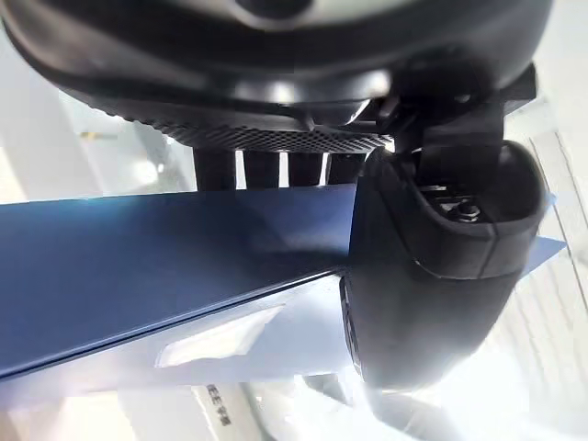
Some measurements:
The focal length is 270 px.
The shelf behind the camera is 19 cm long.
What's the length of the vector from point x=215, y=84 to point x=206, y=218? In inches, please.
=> 1.9 inches
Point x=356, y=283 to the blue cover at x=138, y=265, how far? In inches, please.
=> 2.2 inches
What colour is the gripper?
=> The gripper is black.
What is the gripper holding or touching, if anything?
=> A flat, dark blue item
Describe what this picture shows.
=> A black gripper is seen close up with a flat, dark blue item at its fingers, against a bright, whitish, blurry background.
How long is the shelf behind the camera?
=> The shelf behind the camera is 19 cm long.
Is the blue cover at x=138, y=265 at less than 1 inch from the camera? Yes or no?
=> no
